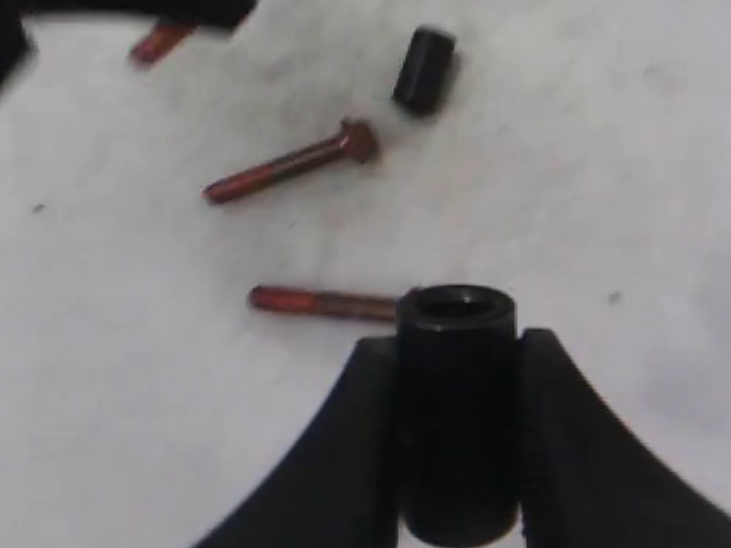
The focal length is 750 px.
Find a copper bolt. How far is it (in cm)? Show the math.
Pixel: (357, 144)
Opposite edges: (220, 180), (374, 135)
Span in pixels = √((374 - 220)² + (180 - 135)²) = 160 px
Actual span ≈ 6.0 cm
Distance from the camera = focal length · actual span / span in pixels = 750 · 6.0 / 160 = 28.1 cm
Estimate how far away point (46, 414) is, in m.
0.275
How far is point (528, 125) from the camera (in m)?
0.263
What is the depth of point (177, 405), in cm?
26.5
